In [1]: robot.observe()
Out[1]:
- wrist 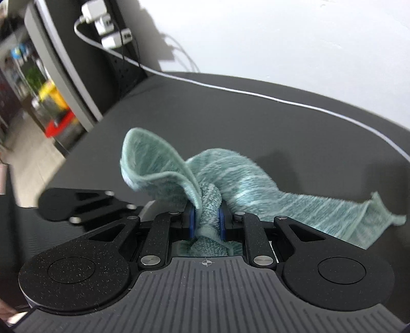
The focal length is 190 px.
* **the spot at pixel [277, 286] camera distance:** 1.8 in
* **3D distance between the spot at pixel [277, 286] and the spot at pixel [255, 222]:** 1.7 in
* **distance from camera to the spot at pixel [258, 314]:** 1.5 in
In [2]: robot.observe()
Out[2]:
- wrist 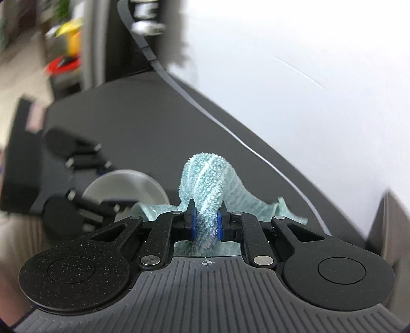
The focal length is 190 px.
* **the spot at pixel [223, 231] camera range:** 3.9 in
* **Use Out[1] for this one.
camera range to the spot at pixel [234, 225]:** 3.7 in
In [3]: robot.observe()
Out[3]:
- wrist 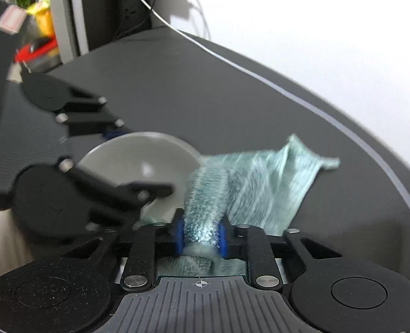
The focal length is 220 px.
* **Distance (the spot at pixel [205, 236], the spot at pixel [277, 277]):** 2.1 in
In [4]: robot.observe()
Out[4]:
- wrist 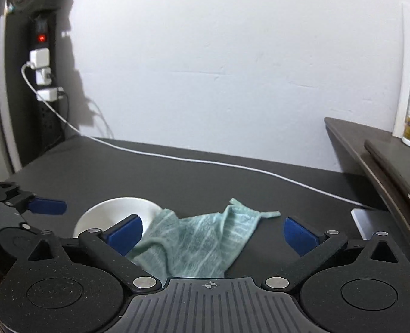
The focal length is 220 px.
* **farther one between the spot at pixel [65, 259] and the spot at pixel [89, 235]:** the spot at pixel [89, 235]
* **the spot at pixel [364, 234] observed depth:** 10.3 in
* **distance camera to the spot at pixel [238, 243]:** 10.7 in
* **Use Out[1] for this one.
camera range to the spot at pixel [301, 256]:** 2.3 in
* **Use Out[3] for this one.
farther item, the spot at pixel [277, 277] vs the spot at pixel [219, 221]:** the spot at pixel [219, 221]
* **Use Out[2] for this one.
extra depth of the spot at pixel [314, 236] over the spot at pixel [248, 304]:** 1.3 in
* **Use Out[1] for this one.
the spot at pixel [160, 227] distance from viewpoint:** 3.2 in
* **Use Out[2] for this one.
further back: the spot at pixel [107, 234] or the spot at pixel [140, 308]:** the spot at pixel [107, 234]
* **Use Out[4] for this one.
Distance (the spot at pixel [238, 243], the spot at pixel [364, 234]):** 7.7 in
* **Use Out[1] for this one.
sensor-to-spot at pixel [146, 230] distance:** 3.3 in
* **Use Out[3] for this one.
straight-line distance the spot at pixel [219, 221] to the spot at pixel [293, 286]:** 2.4 in
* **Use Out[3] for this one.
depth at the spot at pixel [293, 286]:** 2.1 in
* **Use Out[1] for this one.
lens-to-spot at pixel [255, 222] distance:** 3.4 in
